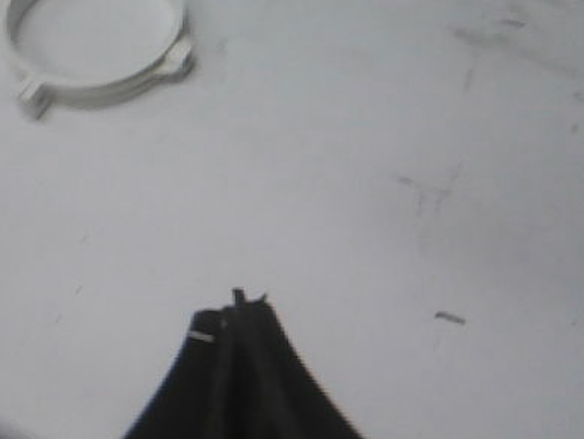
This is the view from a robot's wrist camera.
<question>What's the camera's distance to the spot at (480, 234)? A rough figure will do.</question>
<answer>Approximately 42 centimetres.</answer>
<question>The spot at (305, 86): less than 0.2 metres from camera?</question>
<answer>No.</answer>
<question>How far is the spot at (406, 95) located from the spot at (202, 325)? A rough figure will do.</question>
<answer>Approximately 39 centimetres.</answer>
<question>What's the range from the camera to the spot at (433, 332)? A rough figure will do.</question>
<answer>Approximately 39 centimetres.</answer>
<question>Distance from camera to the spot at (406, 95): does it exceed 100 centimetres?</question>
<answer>No.</answer>
